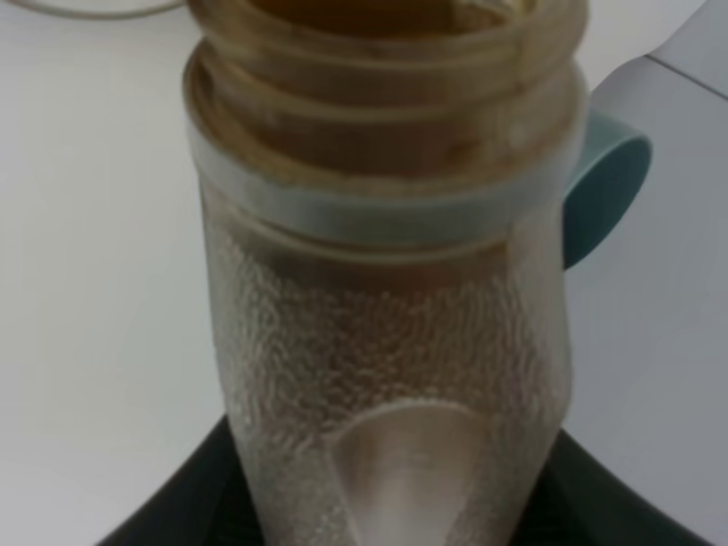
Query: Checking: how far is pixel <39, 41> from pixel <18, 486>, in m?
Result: 0.196 m
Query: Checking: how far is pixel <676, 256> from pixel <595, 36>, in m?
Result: 0.139 m
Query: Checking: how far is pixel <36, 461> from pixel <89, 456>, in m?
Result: 0.027 m
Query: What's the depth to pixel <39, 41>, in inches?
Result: 7.0 in
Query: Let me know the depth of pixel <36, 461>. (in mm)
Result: 289 mm
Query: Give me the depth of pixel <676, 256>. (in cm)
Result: 41.7 cm
